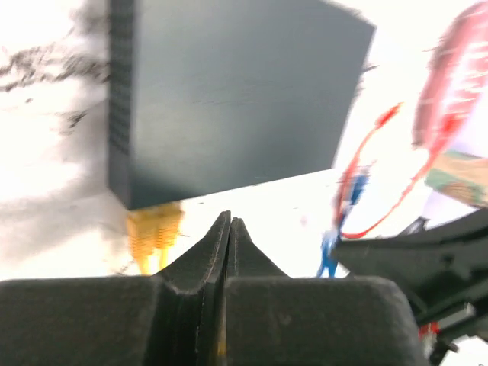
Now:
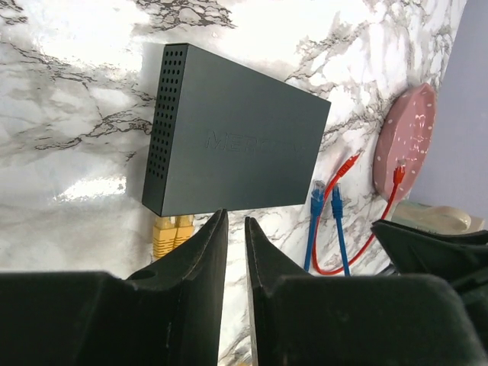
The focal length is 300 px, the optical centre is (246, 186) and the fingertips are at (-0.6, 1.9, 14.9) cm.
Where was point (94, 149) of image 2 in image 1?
[8, 111]
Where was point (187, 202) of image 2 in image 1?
[169, 186]
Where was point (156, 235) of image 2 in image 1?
[132, 230]
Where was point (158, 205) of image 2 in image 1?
[127, 197]
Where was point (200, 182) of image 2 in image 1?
[184, 157]
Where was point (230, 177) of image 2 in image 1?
[229, 145]
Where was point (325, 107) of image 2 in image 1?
[366, 32]
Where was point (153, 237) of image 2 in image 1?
[128, 231]
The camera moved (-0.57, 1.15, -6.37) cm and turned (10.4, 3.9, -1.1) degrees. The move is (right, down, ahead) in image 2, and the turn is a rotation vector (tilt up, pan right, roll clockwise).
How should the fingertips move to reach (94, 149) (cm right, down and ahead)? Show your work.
Same point in image 1: (8, 111)
Lens distortion: small
With the camera's turn undone = (8, 111) rotated by (-10.4, -3.9, 1.1) degrees = (-18, 159)
Shift in x = -18 - 94 = -112 px
Pixels from centre = -18 - 246 = -264 px
Depth = (focal length × move right - pixels from centre × move ahead) / shift = (300 × (-0.57) - (-264) × (-6.37)) / (-112) = (-171 - 1681.68) / (-112) = -1852.68 / (-112) = 16.5 cm
Right of the camera = (x - centre x) × depth / focal length = (94 - 246) × 16.5 / 300 = -8.4 cm
Down from the camera = (y - centre y) × depth / focal length = (149 - 186) × 16.5 / 300 = -2.0 cm
Offset = (right, down, depth) - fingertips = (-8.4, -2.0, 16.5) - (-0.6, 1.9, 14.9) = (-7.8, -3.9, 1.6) cm
Between the fingers? no
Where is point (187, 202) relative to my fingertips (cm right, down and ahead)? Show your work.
Same point in image 1: (169, 186)
Lens distortion: small
With the camera's turn undone = (169, 186) rotated by (-10.4, -3.9, 1.1) degrees = (145, 240)
Shift in x = 145 - 187 = -42 px
Pixels from centre = 145 - 246 = -101 px
Depth = (focal length × move right - pixels from centre × move ahead) / shift = (300 × (-0.57) - (-101) × (-6.37)) / (-42) = (-171 - 643.37) / (-42) = -814.37 / (-42) = 19.4 cm
Right of the camera = (x - centre x) × depth / focal length = (187 - 246) × 19.4 / 300 = -3.8 cm
Down from the camera = (y - centre y) × depth / focal length = (202 - 186) × 19.4 / 300 = 1.0 cm
Offset = (right, down, depth) - fingertips = (-3.8, 1.0, 19.4) - (-0.6, 1.9, 14.9) = (-3.2, -0.9, 4.5) cm
Between the fingers? no
